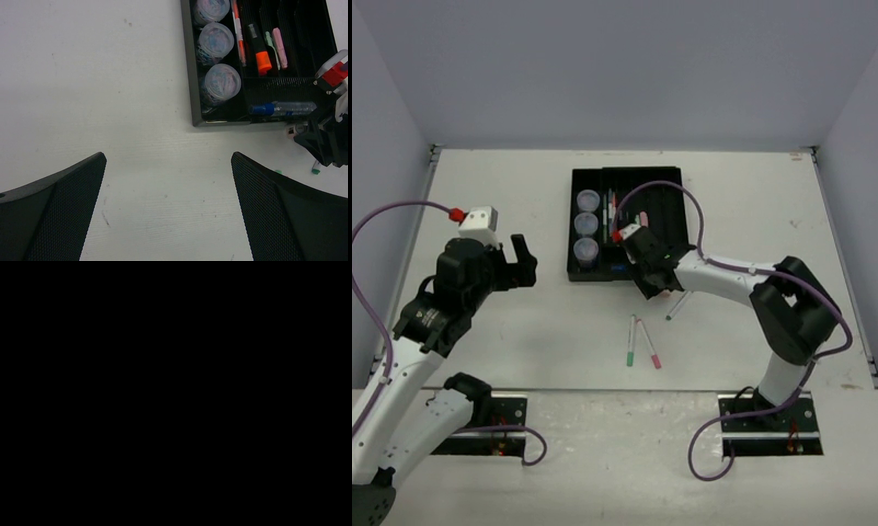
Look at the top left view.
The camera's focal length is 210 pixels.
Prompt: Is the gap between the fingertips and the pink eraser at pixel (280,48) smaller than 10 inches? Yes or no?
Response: no

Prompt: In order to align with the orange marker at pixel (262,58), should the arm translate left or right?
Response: It's right for the orange marker at pixel (262,58).

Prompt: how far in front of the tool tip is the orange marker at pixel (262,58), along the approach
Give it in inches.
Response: About 11.0 inches along the axis.

